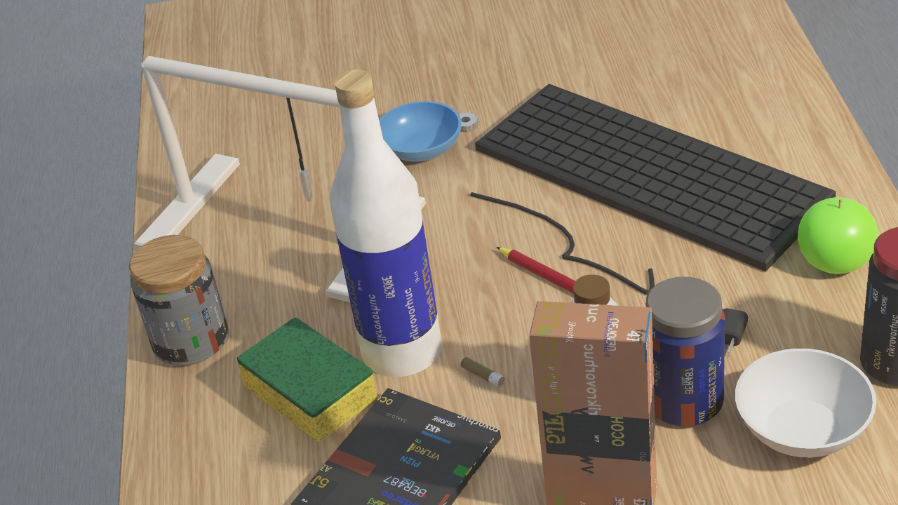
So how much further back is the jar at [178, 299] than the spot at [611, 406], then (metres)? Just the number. 0.22
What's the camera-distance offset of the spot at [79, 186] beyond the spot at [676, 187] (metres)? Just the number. 1.20
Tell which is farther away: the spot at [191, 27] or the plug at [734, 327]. spot at [191, 27]
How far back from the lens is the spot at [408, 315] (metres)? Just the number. 1.33
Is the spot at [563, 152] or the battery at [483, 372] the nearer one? battery at [483, 372]
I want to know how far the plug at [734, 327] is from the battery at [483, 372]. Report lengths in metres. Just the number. 0.23
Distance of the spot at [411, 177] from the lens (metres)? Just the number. 1.27
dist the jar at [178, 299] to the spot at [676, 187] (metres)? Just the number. 0.51
